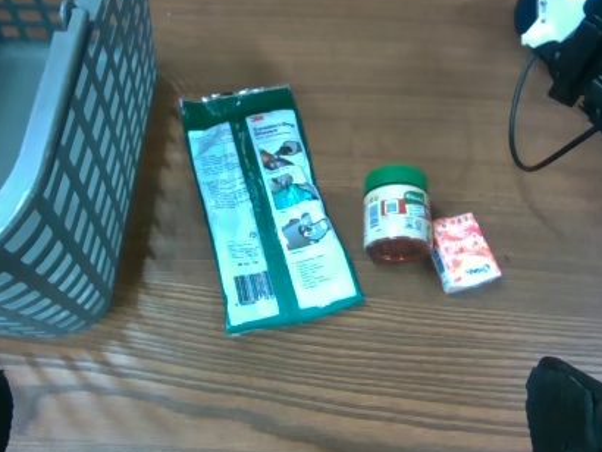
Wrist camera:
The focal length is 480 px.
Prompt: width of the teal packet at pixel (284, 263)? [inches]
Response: The teal packet at pixel (284, 263): about 4.8 inches.

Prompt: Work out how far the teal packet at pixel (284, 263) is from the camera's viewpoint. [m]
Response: 0.486 metres or so.

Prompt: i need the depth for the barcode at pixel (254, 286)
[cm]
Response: Looks like 47.3 centimetres.

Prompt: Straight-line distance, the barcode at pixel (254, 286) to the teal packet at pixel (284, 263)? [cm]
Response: ~3.9 centimetres

